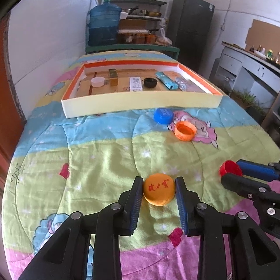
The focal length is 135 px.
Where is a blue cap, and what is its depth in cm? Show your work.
Location: (163, 115)
Edge pixels: (153, 115), (173, 117)
Apparent size = √((173 - 153)² + (117 - 115)²) = 20 px
Physical size ≈ 3.0 cm
Distance from the camera = focal length · physical size / apparent size = 135 · 3.0 / 20 = 20.2 cm
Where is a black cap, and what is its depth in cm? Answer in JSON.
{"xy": [150, 82], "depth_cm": 26.7}
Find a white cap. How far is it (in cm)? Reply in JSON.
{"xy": [97, 82], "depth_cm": 23.8}
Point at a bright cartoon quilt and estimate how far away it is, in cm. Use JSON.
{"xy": [97, 153], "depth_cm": 14.5}
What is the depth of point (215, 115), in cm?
24.8
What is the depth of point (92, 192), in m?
0.114
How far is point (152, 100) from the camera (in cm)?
21.0
